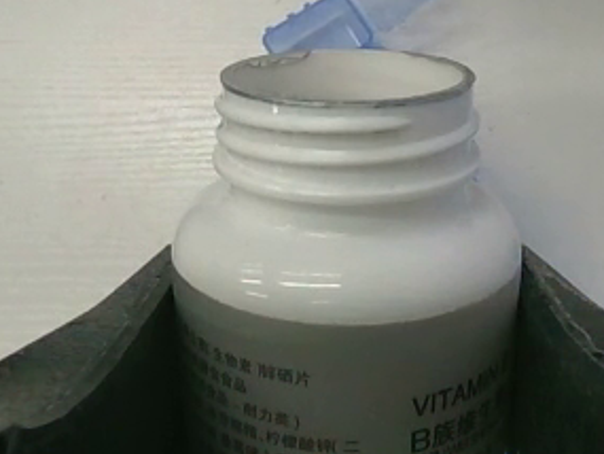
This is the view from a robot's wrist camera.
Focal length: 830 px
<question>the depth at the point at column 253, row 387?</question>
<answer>Maybe 105 millimeters.</answer>
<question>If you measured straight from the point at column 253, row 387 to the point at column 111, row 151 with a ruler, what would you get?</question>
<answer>It comes to 257 millimeters.</answer>
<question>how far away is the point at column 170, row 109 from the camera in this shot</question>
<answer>That's 345 millimeters.</answer>
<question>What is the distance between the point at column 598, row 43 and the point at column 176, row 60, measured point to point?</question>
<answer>It comes to 175 millimeters.</answer>
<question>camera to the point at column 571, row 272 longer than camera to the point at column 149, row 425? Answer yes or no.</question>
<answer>Yes</answer>
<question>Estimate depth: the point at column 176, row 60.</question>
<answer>The depth is 348 millimeters.</answer>
